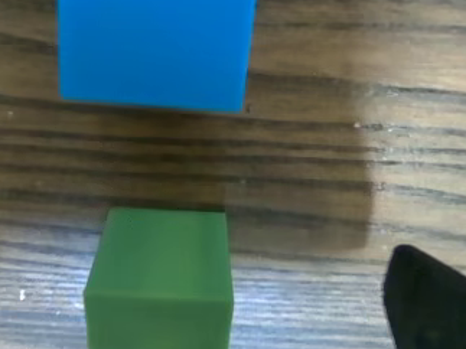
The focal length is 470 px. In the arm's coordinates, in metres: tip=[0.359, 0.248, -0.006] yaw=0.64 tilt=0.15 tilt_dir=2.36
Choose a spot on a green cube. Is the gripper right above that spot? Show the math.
Green cube: at (157, 293)
Where the gripper would land: (178, 269)
Gap right in the image ≈ -0.003 m
Gap up in the image ≈ 0.007 m, after correcting for the viewing angle (in raw pixels, the point is below the landing spot)
Image right, in the arm's axes = (cos(yaw), sin(yaw)) = (cos(0.64), sin(0.64)) = (0.802, 0.597)
Image up, in the arm's axes = (-sin(yaw), cos(yaw)) = (-0.597, 0.802)
Move = gap right · image right + gap up · image up = -0.003 · (0.802, 0.597) + 0.007 · (-0.597, 0.802) = (-0.007, 0.004) m
Goal = tip + move = (0.359, 0.248) + (-0.007, 0.004) = (0.352, 0.252) m
Length of the move = √((-0.007)² + 0.004²) = 0.008 m
Lined up (within 0.02 m)? 0.008 < 0.02, so yes
